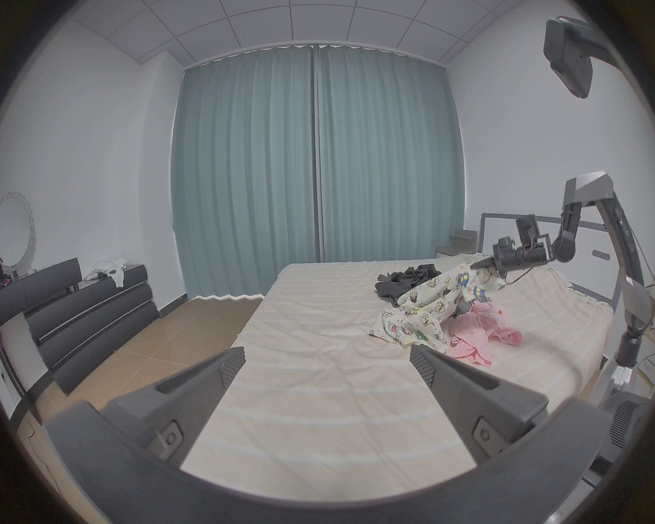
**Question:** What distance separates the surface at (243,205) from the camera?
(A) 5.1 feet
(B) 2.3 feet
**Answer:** A

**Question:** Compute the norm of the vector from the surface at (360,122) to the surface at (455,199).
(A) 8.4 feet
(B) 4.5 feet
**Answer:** B

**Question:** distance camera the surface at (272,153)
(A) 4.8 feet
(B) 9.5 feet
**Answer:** A

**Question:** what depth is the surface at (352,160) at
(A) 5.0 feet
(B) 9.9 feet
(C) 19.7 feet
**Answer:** A

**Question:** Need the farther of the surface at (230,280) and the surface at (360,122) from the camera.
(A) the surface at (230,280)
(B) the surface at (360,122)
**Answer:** A

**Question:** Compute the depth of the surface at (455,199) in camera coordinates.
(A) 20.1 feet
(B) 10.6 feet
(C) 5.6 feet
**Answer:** C

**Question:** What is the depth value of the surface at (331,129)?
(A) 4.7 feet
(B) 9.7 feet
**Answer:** A

